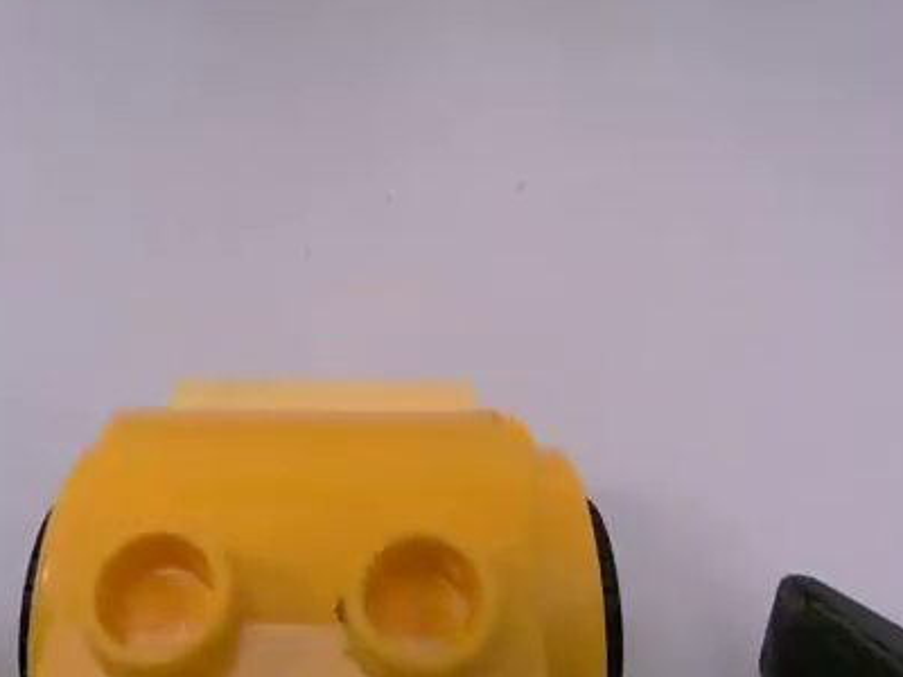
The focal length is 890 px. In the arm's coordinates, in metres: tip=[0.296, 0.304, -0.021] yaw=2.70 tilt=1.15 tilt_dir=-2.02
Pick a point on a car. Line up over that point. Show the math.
Car: at (305, 544)
Spot straight below the gripper: (356, 632)
Gap right in the picture ≈ -0.005 m
Gap up in the picture ≈ -0.004 m
Picture right, in the arm's axes = (cos(yaw), sin(yaw)) = (cos(2.70), sin(2.70)) = (-0.904, 0.427)
Picture up, in the arm's axes = (-sin(yaw), cos(yaw)) = (-0.427, -0.904)
Move = gap right * picture right + gap up * picture up = -0.005 * (-0.904, 0.427) + (-0.004) * (-0.427, -0.904) = (0.006, 0.001) m
New position = tip + move = (0.296, 0.304) + (0.006, 0.001) = (0.302, 0.305) m
Length of the move = sqrt(0.006^2 + 0.001^2) = 0.006 m
Lined up before the move (within 0.02 m)? 0.006 < 0.02, so yes
